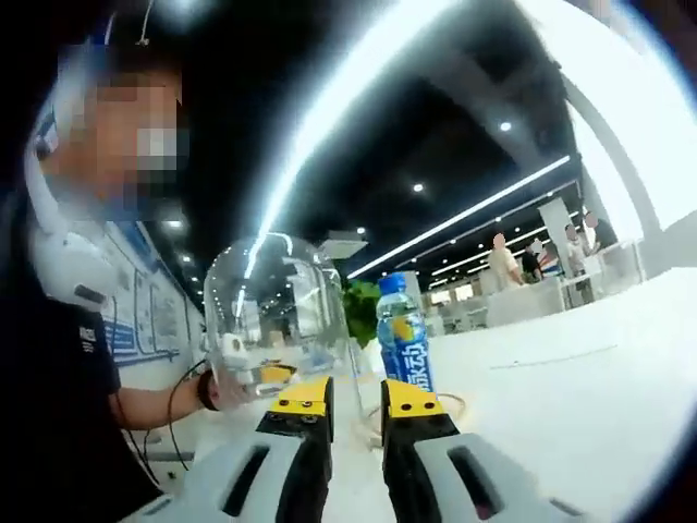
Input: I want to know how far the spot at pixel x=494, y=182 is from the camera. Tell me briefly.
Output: Roughly 3.10 metres.
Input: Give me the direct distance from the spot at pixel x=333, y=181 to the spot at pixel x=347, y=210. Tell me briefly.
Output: Looks like 0.70 metres.
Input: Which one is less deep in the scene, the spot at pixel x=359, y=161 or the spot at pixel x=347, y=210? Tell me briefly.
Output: The closer one is the spot at pixel x=359, y=161.
